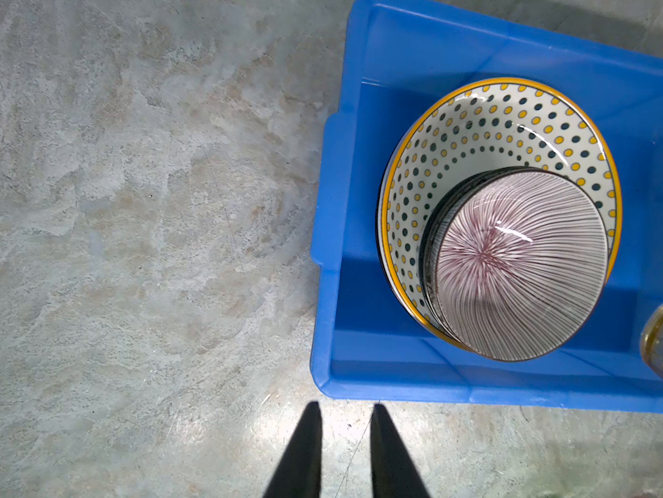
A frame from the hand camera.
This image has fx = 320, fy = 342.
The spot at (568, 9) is 0 mm above the table.
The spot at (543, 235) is 94 mm above the table.
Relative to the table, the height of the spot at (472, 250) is 74 mm.
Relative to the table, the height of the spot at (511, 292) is 79 mm.
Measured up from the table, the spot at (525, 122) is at 48 mm.
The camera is 294 mm above the table.
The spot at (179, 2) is 0 mm above the table.
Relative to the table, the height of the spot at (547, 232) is 97 mm.
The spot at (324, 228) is 97 mm above the table.
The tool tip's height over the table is 201 mm.
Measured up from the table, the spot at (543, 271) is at 89 mm.
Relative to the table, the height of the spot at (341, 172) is 98 mm.
